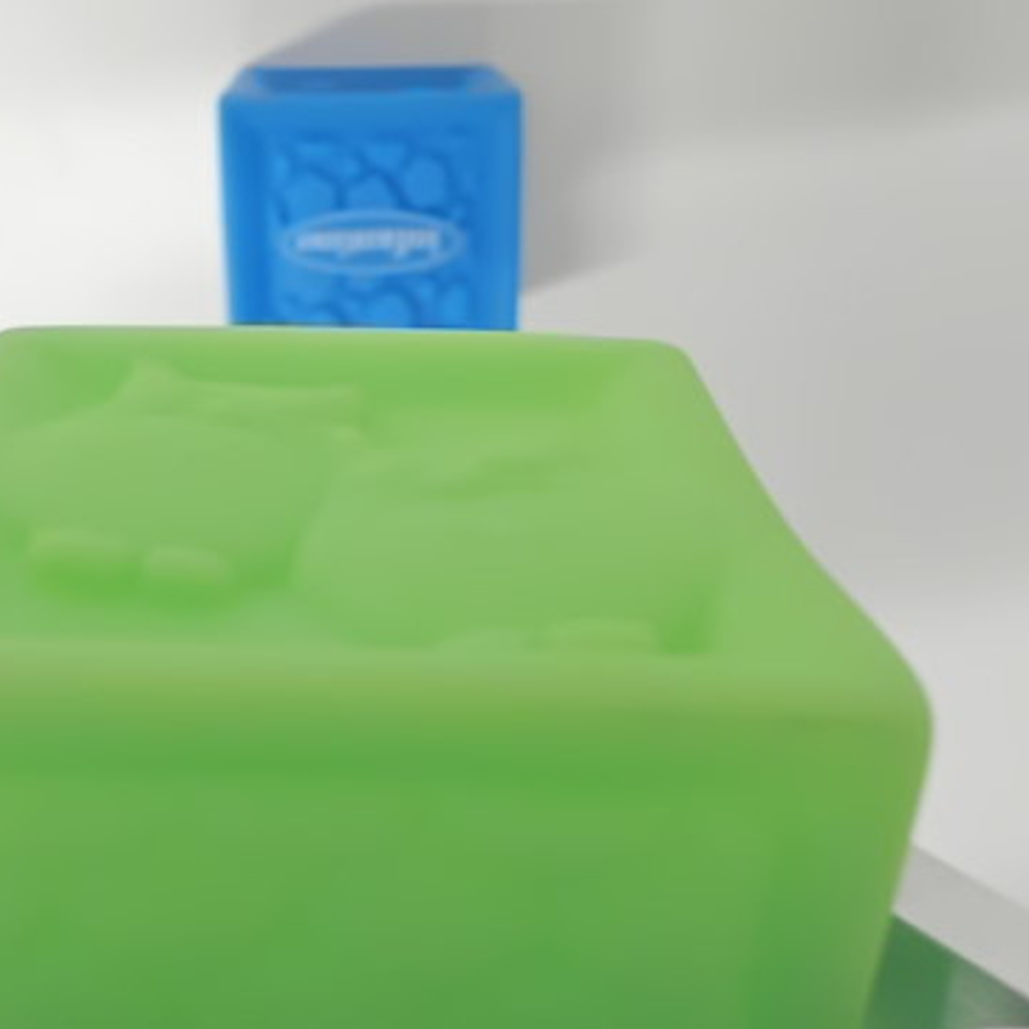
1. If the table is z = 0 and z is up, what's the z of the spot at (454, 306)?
It's 4.9 centimeters up.
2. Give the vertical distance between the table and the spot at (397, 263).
It's 4.9 centimeters up.
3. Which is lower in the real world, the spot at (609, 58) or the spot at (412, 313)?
It's the spot at (609, 58).
